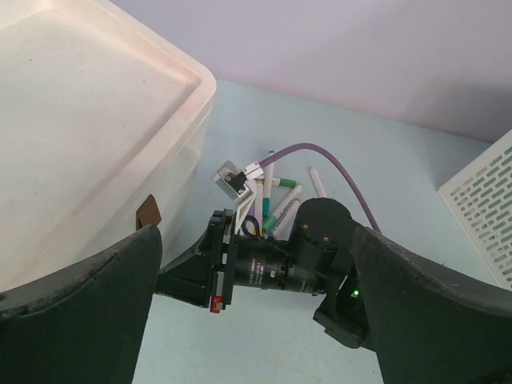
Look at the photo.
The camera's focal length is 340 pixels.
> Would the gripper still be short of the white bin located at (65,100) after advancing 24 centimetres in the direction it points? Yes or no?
No.
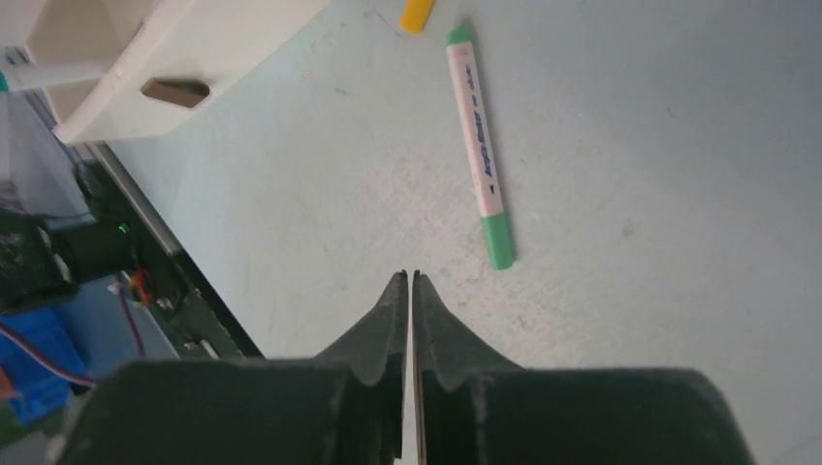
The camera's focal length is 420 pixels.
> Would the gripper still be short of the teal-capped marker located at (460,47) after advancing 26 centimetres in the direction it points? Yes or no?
No.
